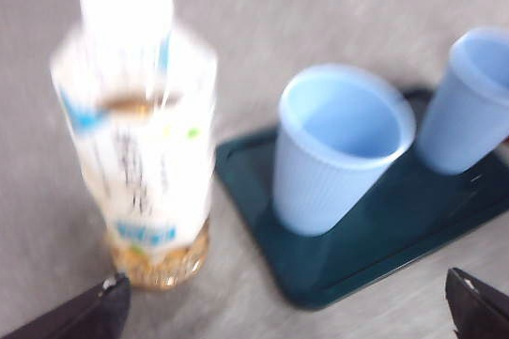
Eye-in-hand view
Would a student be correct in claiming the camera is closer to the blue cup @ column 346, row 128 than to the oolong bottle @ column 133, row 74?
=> no
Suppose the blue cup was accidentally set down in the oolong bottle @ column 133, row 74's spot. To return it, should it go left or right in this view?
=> right
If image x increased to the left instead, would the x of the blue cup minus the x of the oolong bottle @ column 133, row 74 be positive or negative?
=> negative
